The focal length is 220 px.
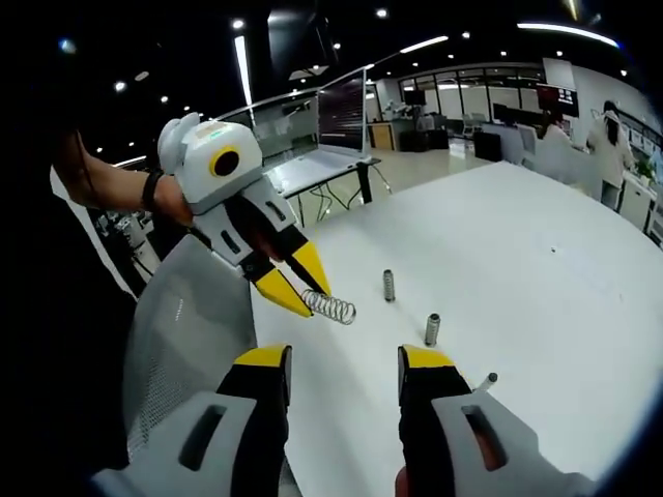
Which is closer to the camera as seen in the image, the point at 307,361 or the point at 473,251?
the point at 307,361

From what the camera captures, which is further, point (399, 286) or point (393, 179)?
point (393, 179)

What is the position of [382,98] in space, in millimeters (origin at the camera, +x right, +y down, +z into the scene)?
(1159, -4183, 4801)

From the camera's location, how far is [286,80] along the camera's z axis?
14.024ft

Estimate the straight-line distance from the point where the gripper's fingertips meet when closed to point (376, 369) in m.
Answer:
0.152

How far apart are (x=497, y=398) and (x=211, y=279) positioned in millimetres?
499

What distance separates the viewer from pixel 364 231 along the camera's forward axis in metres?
0.523

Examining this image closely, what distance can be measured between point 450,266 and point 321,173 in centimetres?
36.3

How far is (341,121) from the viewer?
549 millimetres

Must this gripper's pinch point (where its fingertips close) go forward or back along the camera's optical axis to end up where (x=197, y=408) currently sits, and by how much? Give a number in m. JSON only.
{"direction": "back", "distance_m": 0.079}

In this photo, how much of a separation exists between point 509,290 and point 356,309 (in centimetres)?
25.8

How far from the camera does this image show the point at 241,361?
3.29 inches

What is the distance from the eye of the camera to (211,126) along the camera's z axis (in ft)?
0.427

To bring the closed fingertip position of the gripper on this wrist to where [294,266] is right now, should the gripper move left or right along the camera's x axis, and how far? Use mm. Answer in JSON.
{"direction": "left", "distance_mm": 42}

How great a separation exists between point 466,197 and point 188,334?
0.746 m

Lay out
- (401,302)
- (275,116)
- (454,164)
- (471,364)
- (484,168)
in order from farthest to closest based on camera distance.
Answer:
1. (275,116)
2. (454,164)
3. (484,168)
4. (401,302)
5. (471,364)

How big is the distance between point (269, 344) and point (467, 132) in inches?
222.53

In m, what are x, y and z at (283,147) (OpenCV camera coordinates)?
(-1.547, -2.889, 5.371)

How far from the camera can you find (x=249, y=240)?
20.2cm

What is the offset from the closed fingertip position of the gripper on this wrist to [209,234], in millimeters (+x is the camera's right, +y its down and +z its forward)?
(-114, -77, 36)

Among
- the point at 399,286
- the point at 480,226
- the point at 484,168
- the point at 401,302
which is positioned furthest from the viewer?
the point at 484,168

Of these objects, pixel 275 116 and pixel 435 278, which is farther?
pixel 275 116

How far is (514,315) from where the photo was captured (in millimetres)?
240

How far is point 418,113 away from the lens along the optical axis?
418.1 centimetres

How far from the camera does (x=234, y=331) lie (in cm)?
35.2

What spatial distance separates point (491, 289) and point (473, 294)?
3.5 centimetres

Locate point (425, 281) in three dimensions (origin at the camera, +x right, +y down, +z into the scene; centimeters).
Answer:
(14.4, 4.7, 34.9)
